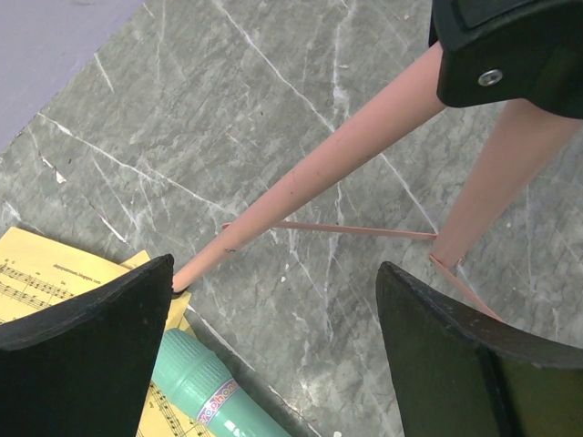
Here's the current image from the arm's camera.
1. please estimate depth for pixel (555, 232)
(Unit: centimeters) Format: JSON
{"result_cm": 29.1}
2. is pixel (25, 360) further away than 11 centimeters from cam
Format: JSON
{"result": false}
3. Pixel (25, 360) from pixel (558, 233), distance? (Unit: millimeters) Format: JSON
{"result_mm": 331}
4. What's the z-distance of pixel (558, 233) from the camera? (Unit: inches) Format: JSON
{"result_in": 11.4}
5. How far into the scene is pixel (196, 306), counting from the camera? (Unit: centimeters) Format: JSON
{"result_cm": 33.1}
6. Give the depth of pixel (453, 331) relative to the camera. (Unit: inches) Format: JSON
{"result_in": 3.2}
